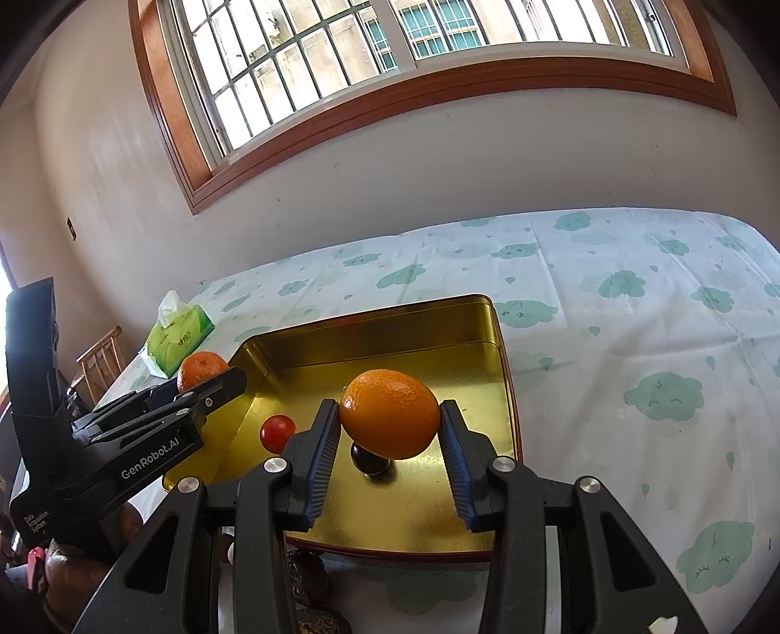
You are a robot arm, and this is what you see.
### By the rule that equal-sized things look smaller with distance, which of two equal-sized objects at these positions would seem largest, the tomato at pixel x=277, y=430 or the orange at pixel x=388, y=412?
the orange

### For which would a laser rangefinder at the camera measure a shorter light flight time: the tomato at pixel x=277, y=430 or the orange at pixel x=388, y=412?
the orange

